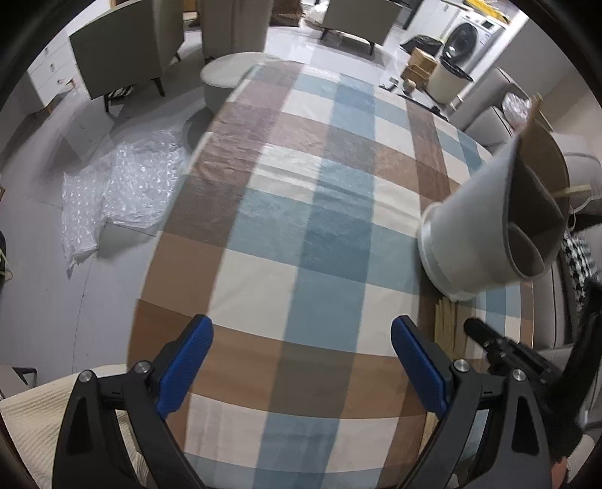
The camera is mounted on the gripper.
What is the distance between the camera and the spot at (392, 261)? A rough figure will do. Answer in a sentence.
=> From the look of it, the spot at (392, 261) is 217 mm from the camera.
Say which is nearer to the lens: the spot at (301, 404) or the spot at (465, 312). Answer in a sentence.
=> Of the two, the spot at (301, 404) and the spot at (465, 312), the one nearest the camera is the spot at (301, 404).
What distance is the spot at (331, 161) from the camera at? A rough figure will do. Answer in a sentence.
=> The distance from the camera to the spot at (331, 161) is 238 mm.
